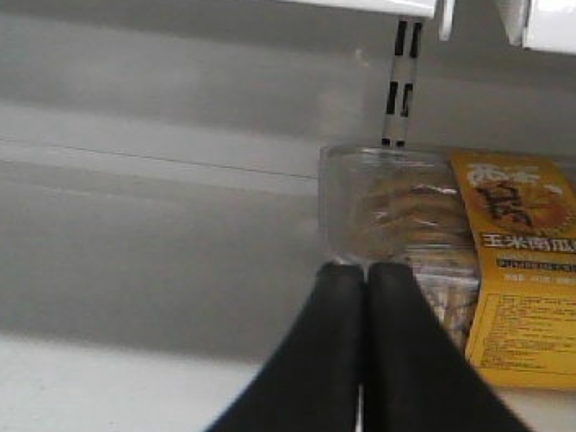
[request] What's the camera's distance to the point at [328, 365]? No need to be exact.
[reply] It's 9 centimetres away.
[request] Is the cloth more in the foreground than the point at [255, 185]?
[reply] This photo doesn't show any cloth.
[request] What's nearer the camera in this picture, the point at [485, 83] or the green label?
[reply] This image doesn't seem to have a green label in it.
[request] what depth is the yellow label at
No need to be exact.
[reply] The yellow label sits about 43 centimetres away.
